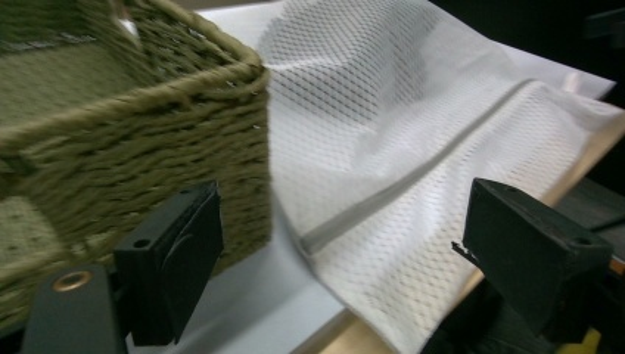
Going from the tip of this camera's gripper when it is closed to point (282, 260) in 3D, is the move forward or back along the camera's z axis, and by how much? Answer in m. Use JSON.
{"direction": "forward", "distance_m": 0.085}

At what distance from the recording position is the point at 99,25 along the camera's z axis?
32.8 centimetres

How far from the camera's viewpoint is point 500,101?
359 mm

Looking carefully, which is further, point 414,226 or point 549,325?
point 414,226

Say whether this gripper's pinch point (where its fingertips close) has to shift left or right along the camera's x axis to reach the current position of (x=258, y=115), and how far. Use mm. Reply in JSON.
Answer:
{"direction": "left", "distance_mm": 32}

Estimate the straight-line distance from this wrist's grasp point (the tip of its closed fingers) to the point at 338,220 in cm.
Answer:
11.4

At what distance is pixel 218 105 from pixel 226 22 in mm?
416

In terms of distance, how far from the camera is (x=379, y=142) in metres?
0.29

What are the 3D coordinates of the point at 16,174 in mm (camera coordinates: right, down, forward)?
(-81, 0, 87)

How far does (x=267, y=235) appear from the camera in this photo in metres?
0.19

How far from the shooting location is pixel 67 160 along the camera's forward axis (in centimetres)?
9.3

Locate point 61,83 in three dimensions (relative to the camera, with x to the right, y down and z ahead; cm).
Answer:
(-24.2, -9.0, 30.6)

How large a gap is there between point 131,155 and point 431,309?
0.18m

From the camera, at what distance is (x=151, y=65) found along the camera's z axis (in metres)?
0.22

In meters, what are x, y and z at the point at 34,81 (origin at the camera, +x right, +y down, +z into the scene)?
(-0.265, -0.090, 0.303)

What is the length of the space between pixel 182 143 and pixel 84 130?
3.1cm

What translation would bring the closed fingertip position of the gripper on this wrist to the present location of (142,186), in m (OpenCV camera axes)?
(-0.072, -0.003, 0.004)

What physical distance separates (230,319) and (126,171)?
10.1cm

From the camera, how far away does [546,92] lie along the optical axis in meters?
0.37

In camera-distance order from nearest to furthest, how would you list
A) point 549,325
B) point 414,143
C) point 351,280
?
point 549,325 → point 351,280 → point 414,143

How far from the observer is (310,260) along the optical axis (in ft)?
0.65

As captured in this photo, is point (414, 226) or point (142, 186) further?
point (414, 226)

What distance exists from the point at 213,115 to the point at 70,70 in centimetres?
31.0

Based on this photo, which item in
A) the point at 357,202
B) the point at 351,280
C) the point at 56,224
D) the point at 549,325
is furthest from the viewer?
the point at 357,202

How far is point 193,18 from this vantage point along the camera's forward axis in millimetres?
145

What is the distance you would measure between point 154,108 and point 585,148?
1.360 ft

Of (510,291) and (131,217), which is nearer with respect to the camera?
(510,291)
